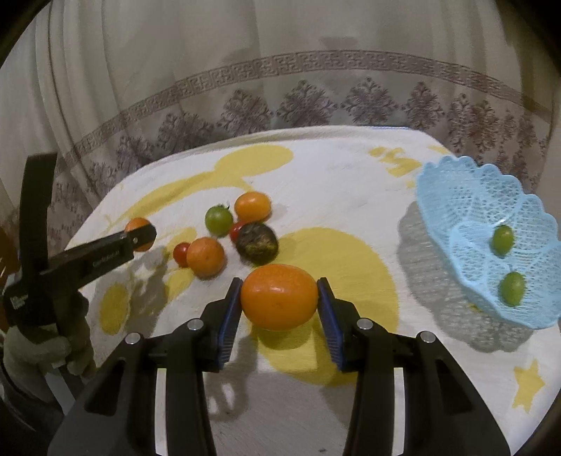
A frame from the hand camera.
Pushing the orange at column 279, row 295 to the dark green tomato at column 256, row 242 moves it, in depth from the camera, farther
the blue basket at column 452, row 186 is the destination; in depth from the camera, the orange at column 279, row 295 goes farther
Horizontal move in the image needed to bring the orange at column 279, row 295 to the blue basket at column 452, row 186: right.
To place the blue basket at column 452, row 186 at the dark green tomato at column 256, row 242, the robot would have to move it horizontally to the left in the image.
